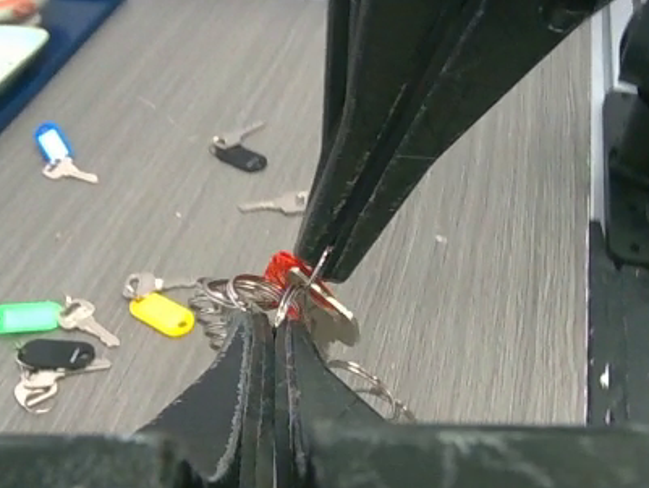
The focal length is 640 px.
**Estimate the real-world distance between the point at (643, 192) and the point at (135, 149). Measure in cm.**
39 centimeters

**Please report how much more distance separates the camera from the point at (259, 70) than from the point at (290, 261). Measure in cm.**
46 centimeters

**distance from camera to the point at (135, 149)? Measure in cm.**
53 centimeters

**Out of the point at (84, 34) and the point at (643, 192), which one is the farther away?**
the point at (84, 34)

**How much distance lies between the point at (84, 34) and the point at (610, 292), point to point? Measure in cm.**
57 centimeters

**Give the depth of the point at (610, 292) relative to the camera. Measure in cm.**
41 centimeters

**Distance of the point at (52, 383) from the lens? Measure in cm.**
37 centimeters

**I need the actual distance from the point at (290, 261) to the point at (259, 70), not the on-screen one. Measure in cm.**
49 centimeters

